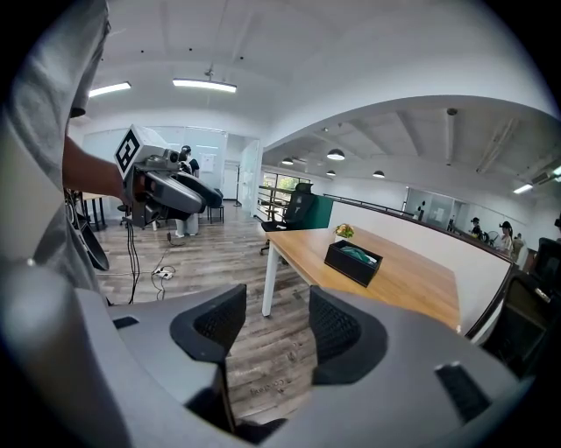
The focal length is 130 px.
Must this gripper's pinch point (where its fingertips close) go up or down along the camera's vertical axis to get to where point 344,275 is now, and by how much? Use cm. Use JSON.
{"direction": "down", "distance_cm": 16.6}

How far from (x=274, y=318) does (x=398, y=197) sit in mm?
6101

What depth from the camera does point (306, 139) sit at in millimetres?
4792

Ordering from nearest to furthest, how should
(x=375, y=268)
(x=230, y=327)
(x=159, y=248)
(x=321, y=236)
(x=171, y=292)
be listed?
(x=230, y=327), (x=375, y=268), (x=321, y=236), (x=171, y=292), (x=159, y=248)

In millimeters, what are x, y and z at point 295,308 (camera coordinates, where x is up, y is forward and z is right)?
(-826, 1123, 138)

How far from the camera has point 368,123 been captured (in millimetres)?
3061

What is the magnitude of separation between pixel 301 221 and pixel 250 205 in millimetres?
2662

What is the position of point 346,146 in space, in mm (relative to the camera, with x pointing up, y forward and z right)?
(3108, 4700, 2691)

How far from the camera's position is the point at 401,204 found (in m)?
4.21

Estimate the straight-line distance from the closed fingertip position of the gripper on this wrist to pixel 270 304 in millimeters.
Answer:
1073

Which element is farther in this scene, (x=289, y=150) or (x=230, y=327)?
(x=289, y=150)

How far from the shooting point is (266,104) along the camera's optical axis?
10.259 feet

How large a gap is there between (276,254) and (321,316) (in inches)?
30.60

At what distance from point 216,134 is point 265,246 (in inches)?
125.09

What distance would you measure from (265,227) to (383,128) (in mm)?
4679

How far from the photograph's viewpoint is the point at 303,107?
2055mm

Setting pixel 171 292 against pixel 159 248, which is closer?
pixel 171 292

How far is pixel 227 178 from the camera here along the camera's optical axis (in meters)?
4.82

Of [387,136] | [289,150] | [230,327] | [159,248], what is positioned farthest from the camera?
[289,150]

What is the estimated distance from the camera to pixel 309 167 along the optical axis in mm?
6095

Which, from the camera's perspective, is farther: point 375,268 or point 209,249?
point 209,249

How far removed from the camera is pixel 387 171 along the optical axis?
4.54 meters

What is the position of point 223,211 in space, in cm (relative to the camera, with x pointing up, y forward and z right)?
(28.3, 338.3, -156.4)

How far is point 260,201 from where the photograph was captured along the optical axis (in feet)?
13.53

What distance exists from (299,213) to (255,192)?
2.37 metres

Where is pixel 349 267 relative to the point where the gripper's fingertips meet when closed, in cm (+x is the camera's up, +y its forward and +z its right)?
(-12.6, 36.6, 27.4)

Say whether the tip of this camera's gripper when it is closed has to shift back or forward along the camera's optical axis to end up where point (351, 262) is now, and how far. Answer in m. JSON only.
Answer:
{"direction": "forward", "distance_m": 0.359}
